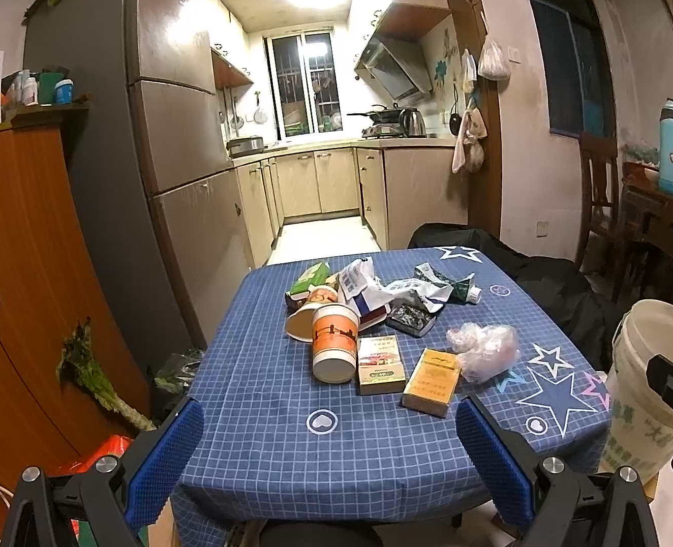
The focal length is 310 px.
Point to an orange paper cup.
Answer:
(335,343)

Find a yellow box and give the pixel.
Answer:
[431, 382]

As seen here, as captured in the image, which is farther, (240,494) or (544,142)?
(544,142)

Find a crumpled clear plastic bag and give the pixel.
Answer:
(484, 345)

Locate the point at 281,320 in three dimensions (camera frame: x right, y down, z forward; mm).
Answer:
(-95, 81, 532)

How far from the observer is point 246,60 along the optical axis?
267.7 centimetres

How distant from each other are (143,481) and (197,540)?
38.5cm

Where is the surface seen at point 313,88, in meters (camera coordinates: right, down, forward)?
(-0.250, -2.163, 3.177)

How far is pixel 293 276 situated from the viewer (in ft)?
2.30

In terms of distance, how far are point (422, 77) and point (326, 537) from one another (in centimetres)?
253.7

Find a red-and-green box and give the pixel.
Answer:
(380, 365)

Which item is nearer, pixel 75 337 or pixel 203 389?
pixel 203 389

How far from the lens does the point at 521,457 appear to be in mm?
65

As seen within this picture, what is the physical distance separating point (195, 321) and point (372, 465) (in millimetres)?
796

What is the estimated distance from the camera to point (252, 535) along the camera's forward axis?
563 mm

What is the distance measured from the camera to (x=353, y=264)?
52.5 centimetres

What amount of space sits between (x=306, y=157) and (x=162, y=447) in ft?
10.47

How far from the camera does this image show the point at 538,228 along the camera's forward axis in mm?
1506

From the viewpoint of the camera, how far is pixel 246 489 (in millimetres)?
250

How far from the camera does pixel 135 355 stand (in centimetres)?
92.8

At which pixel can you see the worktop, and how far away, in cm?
(278, 449), 29.5 cm

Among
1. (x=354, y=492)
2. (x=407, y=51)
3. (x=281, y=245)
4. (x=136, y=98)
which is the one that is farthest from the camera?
(x=281, y=245)
